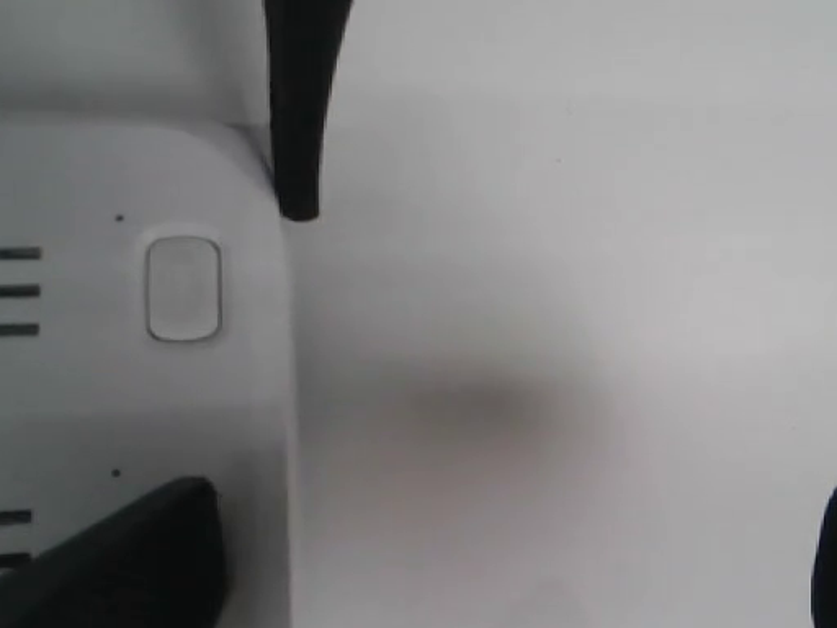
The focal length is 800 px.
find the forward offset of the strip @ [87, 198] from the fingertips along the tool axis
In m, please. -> 0.033 m
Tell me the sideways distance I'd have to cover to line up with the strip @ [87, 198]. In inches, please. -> Left by 2.7 in
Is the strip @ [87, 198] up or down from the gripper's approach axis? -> Up
